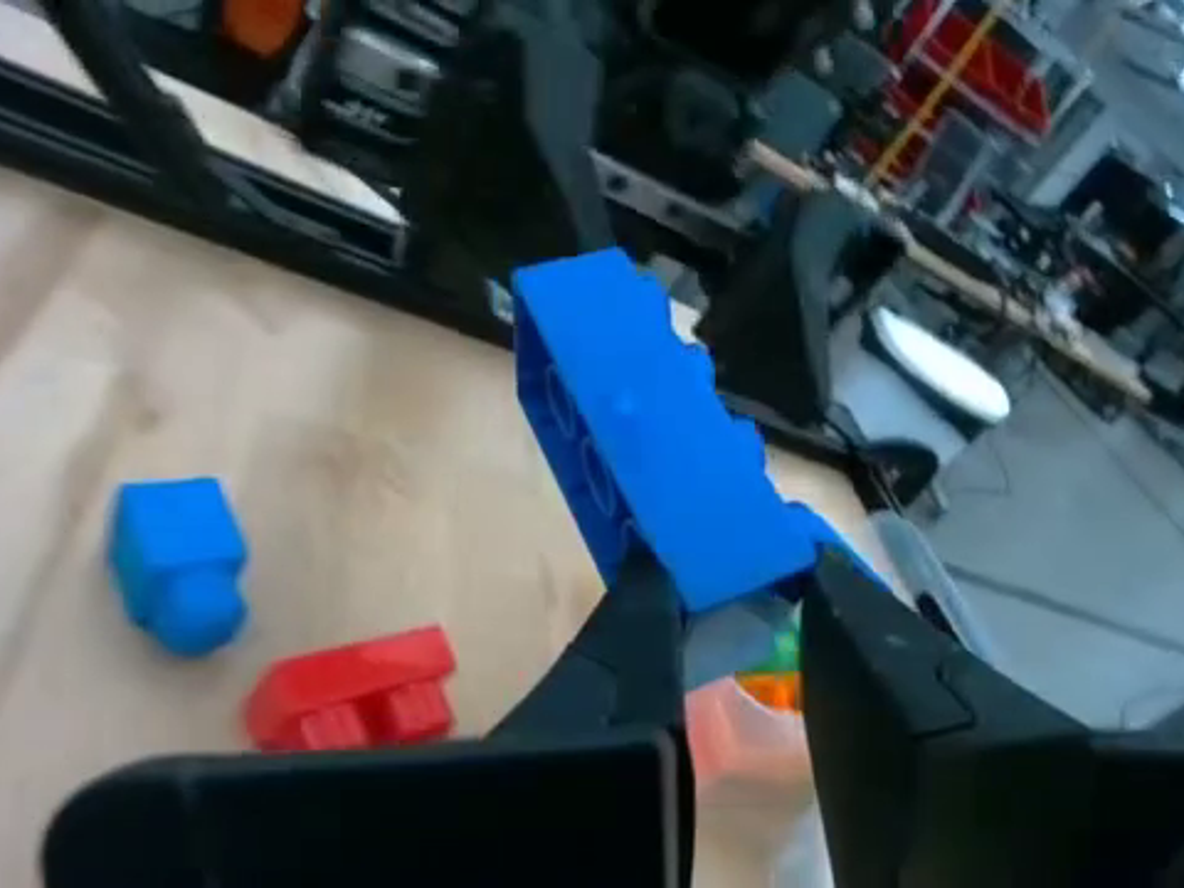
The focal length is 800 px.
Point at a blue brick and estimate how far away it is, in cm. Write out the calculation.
Position in the image: (176, 541)
Edges: (177, 482), (177, 652)
Span in the image = 652 - 482 = 170 px
Physical span ≈ 5.9 cm
Distance from the camera = focal length · physical span / span in the image = 800 · 5.9 / 170 = 27.8 cm
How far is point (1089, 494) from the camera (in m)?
4.175
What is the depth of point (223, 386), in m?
0.366
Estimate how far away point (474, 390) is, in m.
0.470
